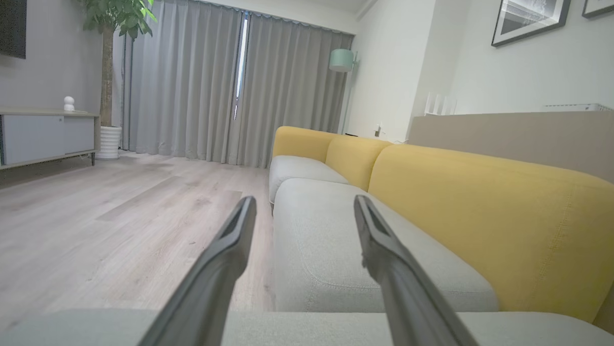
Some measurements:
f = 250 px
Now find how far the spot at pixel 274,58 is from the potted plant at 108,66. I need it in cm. The 3D distance between the potted plant at 108,66 and the spot at pixel 274,58 comes to 191.9 cm.
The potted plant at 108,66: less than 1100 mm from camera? no
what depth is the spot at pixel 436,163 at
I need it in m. The camera sees the spot at pixel 436,163 at a depth of 1.088 m.
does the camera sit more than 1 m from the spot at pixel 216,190 yes
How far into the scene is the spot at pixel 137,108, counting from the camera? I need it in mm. In this image, the depth of the spot at pixel 137,108 is roughly 3237 mm.
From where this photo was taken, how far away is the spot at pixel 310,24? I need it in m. The camera is separated from the spot at pixel 310,24 by 3.384 m.
